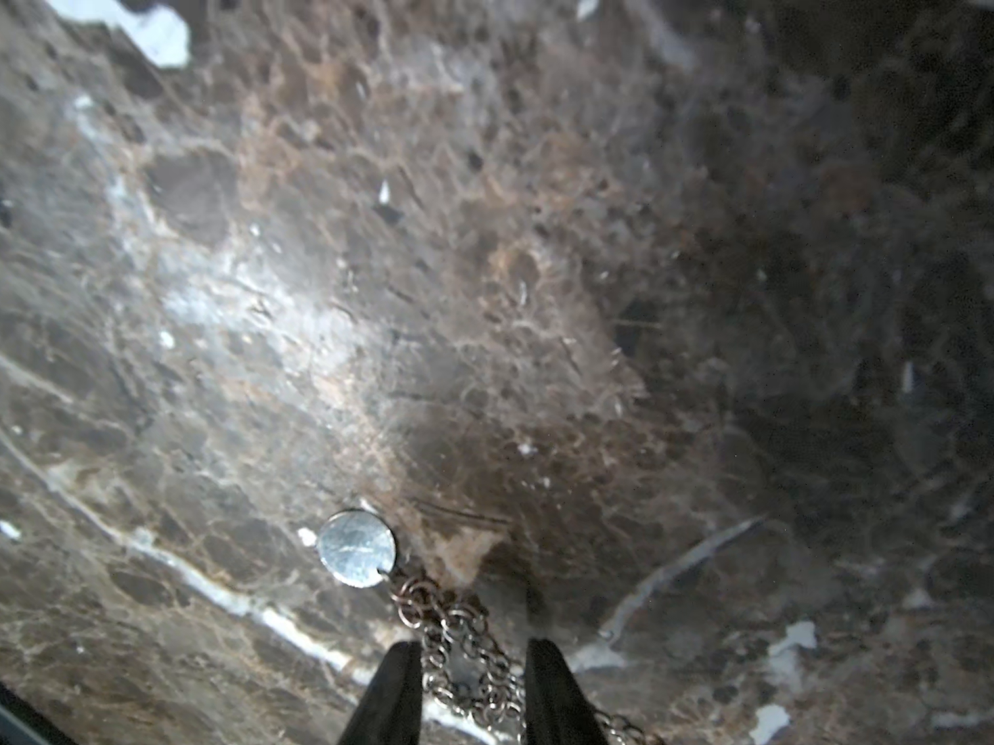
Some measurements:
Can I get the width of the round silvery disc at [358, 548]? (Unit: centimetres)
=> 1.9 centimetres wide.
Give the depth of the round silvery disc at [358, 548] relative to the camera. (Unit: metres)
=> Its depth is about 0.099 metres.
